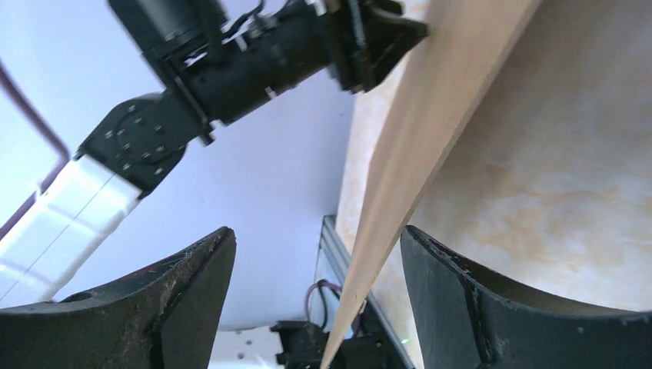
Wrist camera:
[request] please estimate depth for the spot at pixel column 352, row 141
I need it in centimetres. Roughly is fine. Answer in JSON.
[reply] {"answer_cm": 55}
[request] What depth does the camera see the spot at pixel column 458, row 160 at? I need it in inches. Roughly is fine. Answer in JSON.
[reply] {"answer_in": 12}
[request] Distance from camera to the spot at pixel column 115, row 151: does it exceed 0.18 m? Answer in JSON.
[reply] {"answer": true}
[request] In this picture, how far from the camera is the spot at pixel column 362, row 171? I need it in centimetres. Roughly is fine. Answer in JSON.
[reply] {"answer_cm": 51}
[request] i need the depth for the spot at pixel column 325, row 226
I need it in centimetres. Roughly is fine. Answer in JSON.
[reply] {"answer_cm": 68}
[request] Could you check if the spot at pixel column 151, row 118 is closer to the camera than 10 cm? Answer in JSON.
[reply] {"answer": false}
